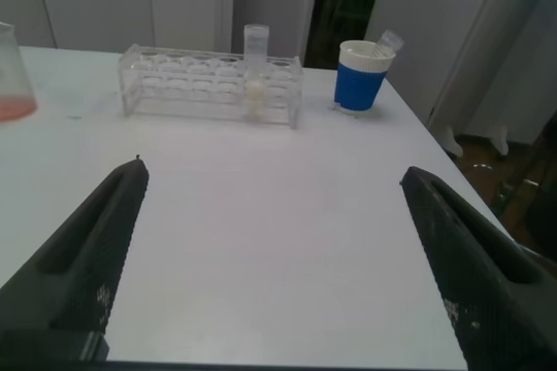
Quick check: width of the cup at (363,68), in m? About 0.061 m
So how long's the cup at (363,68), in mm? About 102 mm
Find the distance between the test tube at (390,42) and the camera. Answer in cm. About 46.9 cm
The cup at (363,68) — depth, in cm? About 45.7 cm
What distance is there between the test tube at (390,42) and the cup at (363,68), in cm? About 6.0 cm
